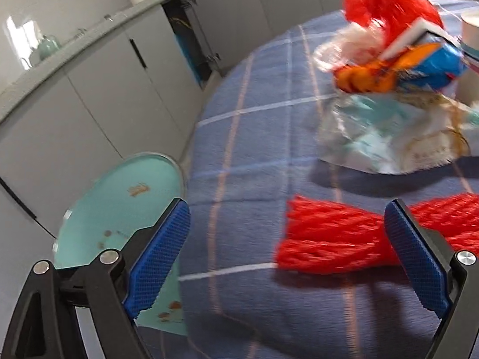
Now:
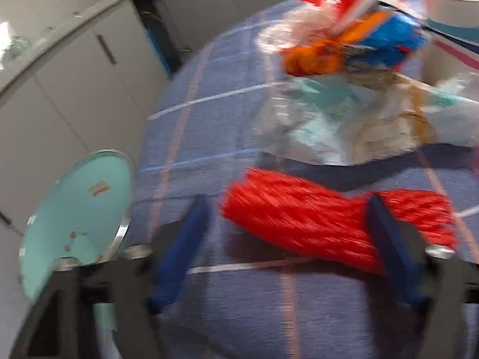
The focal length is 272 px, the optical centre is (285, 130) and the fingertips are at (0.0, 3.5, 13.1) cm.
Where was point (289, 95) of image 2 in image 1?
[345, 110]
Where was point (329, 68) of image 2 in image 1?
[382, 88]
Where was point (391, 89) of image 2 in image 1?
[434, 108]
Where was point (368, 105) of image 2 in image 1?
[414, 121]
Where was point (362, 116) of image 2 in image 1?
[410, 131]
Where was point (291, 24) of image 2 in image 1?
[340, 43]
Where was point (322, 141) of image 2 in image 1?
[377, 153]
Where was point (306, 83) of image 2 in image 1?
[361, 100]
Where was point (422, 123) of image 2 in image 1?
[459, 138]
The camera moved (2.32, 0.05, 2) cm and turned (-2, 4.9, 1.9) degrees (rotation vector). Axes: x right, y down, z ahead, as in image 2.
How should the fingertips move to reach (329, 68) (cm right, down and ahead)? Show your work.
In image 1: (382, 88)
Lens distortion: too large to triangulate
Depth by eye ≈ 15.9 cm
Right of the camera = (x − centre x) × depth ÷ focal length = (329 − 285) × 15.9 ÷ 272 = 2.6 cm
Down from the camera = (y − centre y) × depth ÷ focal length = (68 − 130) × 15.9 ÷ 272 = -3.6 cm
Offset = (right, down, depth) − fingertips = (2.6, -3.6, 15.9) − (0.0, 3.5, 13.1) = (2.6, -7.1, 2.8) cm
Between the fingers? no
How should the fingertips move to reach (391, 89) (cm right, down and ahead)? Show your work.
In image 1: (434, 108)
Lens distortion: too large to triangulate
Depth by eye ≈ 14.5 cm
Right of the camera ≈ 6.0 cm
Down from the camera ≈ -2.3 cm
Offset = (right, down, depth) − fingertips = (6.0, -2.3, 14.5) − (0.0, 3.5, 13.1) = (6.0, -5.8, 1.4) cm
Between the fingers? no
